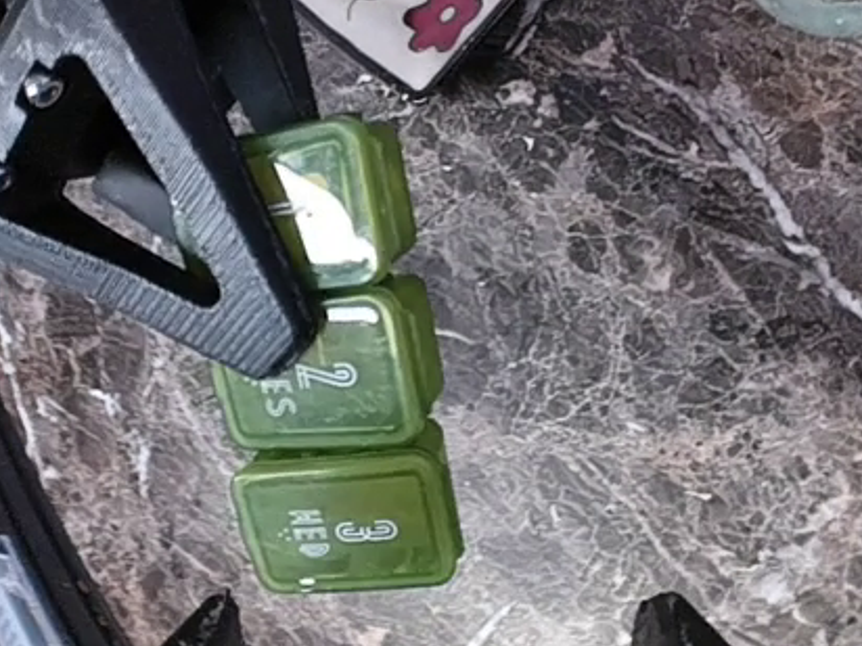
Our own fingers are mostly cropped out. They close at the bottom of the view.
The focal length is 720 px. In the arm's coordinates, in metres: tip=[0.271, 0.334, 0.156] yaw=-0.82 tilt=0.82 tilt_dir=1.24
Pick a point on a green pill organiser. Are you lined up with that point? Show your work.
Green pill organiser: pixel (331, 519)
Going straight down, the gripper lands at: (645, 526)
Error right in the image ≈ -0.032 m
Error up in the image ≈ 0.013 m
Image right, in the arm's axes = (cos(yaw), sin(yaw)) = (cos(-0.82), sin(-0.82)) = (0.682, -0.731)
Image up, in the arm's axes = (-sin(yaw), cos(yaw)) = (0.731, 0.682)
Move = error right * image right + error up * image up = -0.032 * (0.682, -0.731) + 0.013 * (0.731, 0.682) = (-0.012, 0.032) m
New position = tip + move = (0.271, 0.334) + (-0.012, 0.032) = (0.259, 0.366) m
Distance to move = sqrt((-0.012)^2 + 0.032^2) = 0.034 m
Lined up (within 0.02 m)? 0.034 >= 0.02, so no
